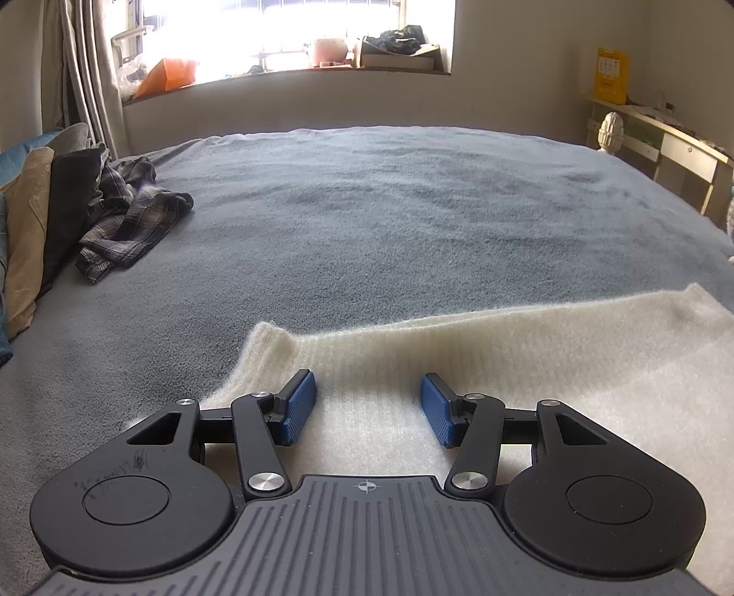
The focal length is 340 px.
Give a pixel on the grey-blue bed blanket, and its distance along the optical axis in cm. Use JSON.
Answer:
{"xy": [389, 220], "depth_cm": 31.6}

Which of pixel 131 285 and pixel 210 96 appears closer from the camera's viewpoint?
pixel 131 285

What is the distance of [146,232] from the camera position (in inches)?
11.94

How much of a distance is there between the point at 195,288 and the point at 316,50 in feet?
5.57

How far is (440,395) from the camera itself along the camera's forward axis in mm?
116

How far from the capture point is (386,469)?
4.61 inches

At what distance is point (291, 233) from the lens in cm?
29.3

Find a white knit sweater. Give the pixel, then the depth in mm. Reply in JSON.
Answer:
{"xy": [527, 366], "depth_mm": 147}

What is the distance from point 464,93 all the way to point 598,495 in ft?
5.09

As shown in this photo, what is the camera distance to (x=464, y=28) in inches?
41.96

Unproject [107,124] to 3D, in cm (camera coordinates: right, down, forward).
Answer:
(-102.9, -69.9, 92.0)

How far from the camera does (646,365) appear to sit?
0.465 feet

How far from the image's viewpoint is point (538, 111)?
1282mm

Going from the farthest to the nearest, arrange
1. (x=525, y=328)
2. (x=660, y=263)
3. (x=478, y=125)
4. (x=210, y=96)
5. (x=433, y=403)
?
(x=478, y=125) → (x=210, y=96) → (x=660, y=263) → (x=525, y=328) → (x=433, y=403)

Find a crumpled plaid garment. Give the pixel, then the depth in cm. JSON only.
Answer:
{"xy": [128, 220], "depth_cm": 30.5}

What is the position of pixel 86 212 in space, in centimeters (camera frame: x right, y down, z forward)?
(-33.4, -10.6, 29.5)

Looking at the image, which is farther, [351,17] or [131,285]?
[351,17]

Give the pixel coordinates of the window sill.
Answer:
(284, 73)

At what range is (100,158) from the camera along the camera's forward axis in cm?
30.0

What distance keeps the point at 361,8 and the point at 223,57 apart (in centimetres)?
85.6

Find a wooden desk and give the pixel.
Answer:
(664, 146)

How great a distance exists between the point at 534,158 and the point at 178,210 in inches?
22.96
